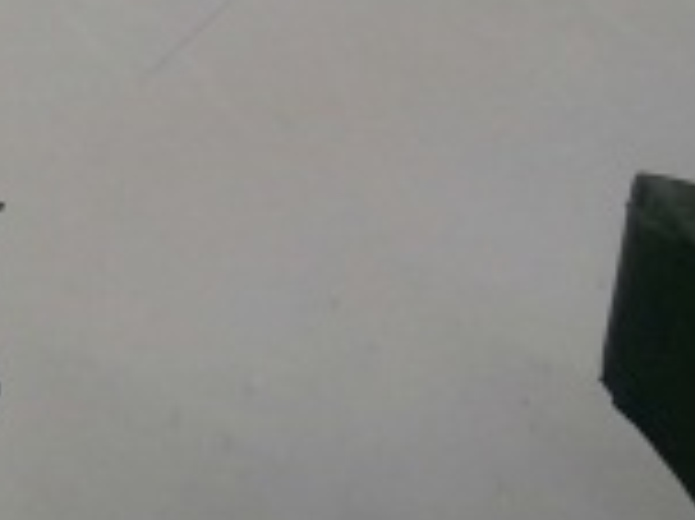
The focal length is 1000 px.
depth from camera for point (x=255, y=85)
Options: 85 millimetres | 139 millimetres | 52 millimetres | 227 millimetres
227 millimetres

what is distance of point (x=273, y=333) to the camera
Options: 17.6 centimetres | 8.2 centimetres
17.6 centimetres

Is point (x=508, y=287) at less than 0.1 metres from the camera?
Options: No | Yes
No

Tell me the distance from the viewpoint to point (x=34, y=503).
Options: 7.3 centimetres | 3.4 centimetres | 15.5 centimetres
15.5 centimetres

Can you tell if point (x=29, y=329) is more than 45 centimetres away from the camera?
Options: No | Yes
No

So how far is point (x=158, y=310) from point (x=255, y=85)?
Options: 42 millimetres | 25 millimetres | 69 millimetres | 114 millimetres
69 millimetres

